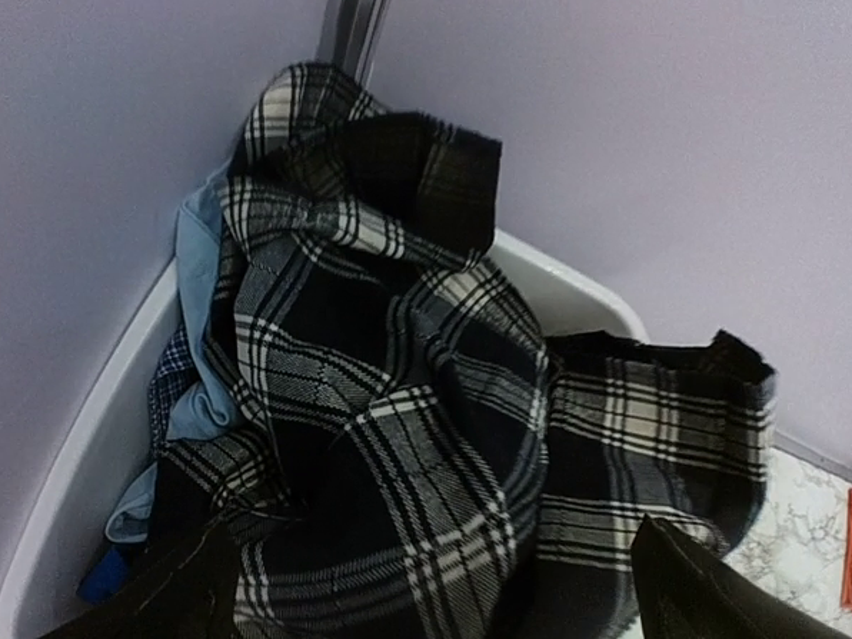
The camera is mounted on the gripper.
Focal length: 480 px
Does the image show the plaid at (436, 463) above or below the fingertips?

above

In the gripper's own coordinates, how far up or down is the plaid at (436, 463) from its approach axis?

down by 1.0 in

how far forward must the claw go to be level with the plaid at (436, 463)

2.3 in

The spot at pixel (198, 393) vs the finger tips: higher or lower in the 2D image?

higher

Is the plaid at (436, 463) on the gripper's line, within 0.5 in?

no

